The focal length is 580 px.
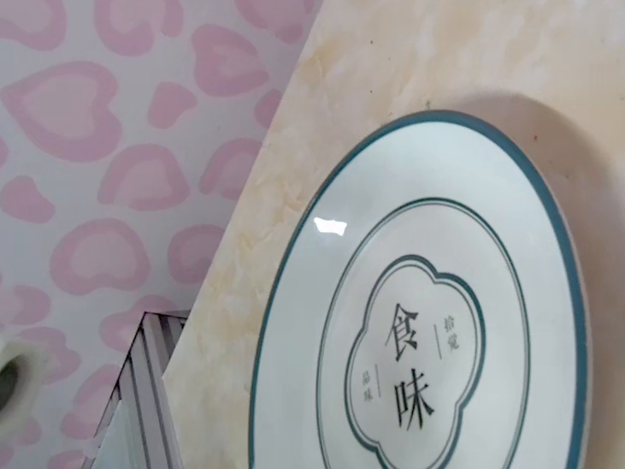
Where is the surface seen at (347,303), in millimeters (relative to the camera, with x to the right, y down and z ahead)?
(19, 31, 281)

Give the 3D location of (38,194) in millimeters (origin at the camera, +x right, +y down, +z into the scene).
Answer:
(-201, -29, 499)

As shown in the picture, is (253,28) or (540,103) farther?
(253,28)

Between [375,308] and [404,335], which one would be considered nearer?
[404,335]

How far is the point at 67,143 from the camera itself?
48.9 centimetres

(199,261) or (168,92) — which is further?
(199,261)

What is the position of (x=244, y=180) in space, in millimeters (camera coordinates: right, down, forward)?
(-56, -45, 543)

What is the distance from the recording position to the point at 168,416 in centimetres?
46.7

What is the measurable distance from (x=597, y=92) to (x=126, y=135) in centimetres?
39.4

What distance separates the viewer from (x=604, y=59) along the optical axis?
0.19 meters

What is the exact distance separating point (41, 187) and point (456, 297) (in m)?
0.38

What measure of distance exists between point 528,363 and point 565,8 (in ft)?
0.43

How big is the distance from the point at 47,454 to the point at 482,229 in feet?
1.73

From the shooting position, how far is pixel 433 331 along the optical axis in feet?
0.75

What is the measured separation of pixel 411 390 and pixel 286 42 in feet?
1.14

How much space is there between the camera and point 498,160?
197mm

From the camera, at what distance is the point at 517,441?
18.0 cm

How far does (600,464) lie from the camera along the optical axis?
15.9 cm

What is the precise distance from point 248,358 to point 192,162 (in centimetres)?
20.3

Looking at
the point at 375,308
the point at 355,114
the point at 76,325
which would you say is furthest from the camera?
the point at 76,325

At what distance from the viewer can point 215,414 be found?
399 mm

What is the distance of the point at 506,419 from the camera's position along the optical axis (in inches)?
7.34

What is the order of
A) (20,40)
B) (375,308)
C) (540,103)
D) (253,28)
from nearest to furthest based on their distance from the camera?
(540,103) < (375,308) < (20,40) < (253,28)
